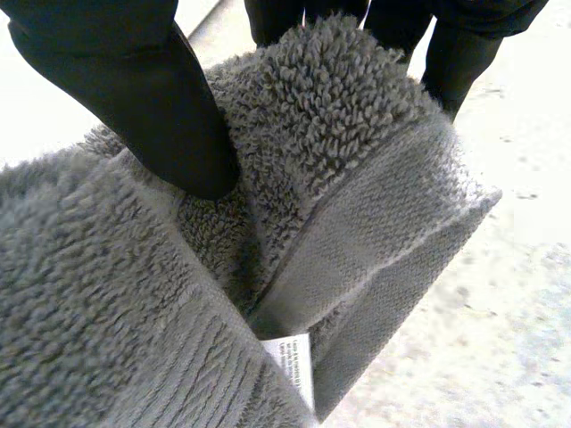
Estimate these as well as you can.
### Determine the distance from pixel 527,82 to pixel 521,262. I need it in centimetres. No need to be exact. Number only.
29

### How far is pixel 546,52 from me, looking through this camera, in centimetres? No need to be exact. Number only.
55

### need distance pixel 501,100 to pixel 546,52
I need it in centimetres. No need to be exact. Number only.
10

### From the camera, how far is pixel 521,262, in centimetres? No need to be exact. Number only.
49

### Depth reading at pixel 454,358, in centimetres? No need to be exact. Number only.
49

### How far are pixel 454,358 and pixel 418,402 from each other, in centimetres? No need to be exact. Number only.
8

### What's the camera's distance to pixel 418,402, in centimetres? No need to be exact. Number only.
49

